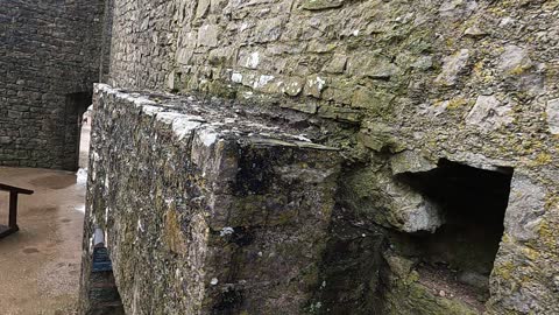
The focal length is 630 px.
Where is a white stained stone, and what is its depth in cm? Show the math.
Location: (524, 208)
Endpoints: (522, 239), (525, 175)
Size in pixels = √((525 - 522)² + (239 - 175)²) = 64 px
Actual size ≈ 24.3 cm
Depth = focal length × actual size / size in pixels = 630 × 24.3 / 64 = 239.2 cm
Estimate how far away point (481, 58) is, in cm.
260.2
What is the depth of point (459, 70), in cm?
268.3
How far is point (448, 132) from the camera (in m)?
2.697
